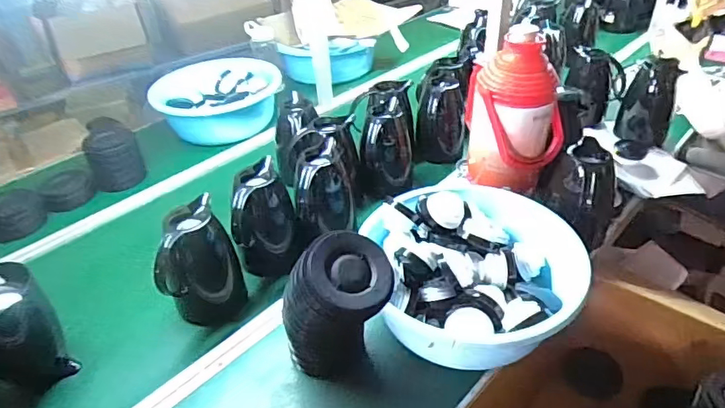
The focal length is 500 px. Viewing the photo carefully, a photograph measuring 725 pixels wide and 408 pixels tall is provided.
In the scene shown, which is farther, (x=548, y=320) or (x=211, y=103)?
(x=211, y=103)

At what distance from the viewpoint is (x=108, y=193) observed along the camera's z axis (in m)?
1.325

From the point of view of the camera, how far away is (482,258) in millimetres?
879

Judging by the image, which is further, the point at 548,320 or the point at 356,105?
the point at 356,105

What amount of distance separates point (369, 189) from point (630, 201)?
0.606 meters

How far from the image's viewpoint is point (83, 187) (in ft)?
4.185

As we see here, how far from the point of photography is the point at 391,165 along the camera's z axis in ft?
3.829

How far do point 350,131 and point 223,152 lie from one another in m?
0.644

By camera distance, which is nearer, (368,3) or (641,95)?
(641,95)

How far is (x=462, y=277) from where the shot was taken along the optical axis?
0.810 metres

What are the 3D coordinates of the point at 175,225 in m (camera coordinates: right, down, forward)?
(-0.323, 0.037, 0.858)

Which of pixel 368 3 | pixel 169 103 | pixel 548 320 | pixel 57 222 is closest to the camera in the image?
pixel 548 320

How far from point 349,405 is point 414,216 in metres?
0.326

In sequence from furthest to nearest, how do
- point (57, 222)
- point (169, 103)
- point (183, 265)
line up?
point (169, 103), point (57, 222), point (183, 265)

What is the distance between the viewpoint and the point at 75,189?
49.48 inches

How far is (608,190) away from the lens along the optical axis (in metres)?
0.932

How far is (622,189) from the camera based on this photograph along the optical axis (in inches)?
43.91

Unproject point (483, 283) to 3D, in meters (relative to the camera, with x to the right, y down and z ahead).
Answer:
(0.203, 0.134, 0.834)

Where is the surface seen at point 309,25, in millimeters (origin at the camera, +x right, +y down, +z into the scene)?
(-171, -574, 1598)

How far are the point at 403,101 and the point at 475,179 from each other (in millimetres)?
291

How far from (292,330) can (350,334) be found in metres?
0.095

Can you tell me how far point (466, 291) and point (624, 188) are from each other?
0.544 metres

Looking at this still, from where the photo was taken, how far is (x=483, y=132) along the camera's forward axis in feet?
3.324
